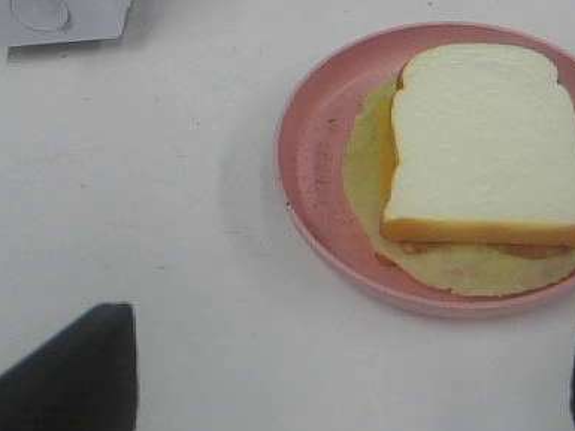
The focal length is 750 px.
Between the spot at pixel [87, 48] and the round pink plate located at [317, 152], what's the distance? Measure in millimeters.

201

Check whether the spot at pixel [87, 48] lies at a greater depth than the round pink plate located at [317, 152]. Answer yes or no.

Yes

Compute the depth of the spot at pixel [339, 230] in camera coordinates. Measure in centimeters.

41.7

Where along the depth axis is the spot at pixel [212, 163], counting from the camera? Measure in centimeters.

46.5

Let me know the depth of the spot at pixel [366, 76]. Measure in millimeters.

473

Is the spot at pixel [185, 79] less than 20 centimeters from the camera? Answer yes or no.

No

